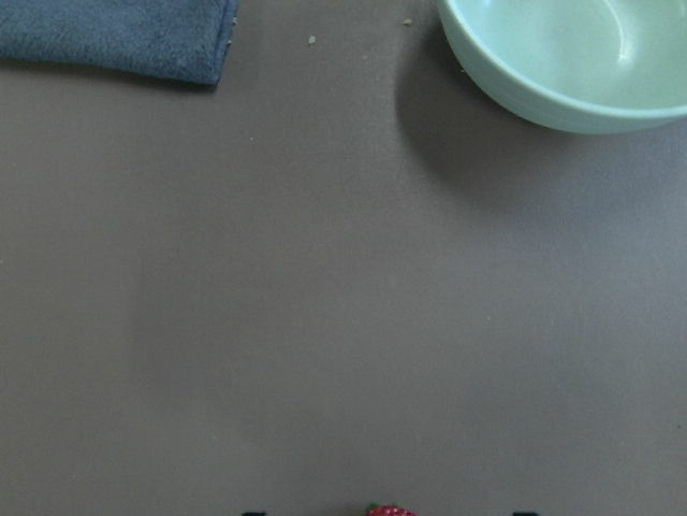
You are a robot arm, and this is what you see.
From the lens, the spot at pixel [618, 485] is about 20 cm away.
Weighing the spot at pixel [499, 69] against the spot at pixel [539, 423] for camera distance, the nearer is the spot at pixel [499, 69].
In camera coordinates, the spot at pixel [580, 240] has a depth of 22 cm.
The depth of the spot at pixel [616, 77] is 22 cm.
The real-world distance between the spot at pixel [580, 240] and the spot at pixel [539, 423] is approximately 8 cm.
